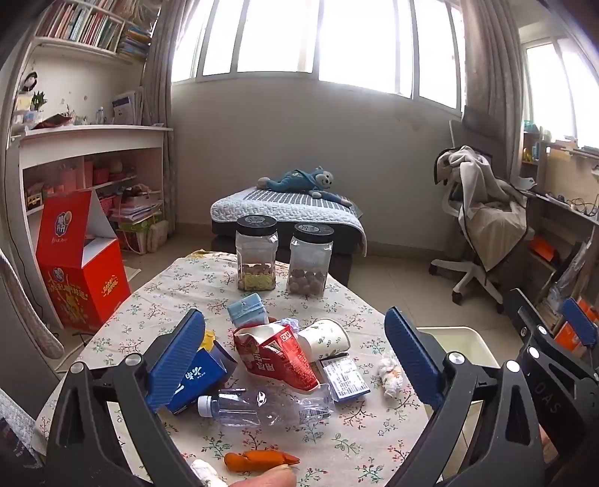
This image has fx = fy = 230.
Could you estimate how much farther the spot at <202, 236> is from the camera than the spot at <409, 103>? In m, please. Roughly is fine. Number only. 0.39
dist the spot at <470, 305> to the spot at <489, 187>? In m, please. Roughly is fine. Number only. 0.63
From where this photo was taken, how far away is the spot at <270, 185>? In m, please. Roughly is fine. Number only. 1.07
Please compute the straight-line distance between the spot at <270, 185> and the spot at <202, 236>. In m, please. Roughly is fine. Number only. 0.69
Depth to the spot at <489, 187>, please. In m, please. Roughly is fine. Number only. 0.83
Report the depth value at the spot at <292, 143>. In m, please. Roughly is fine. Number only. 1.25
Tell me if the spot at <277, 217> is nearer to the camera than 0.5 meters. No
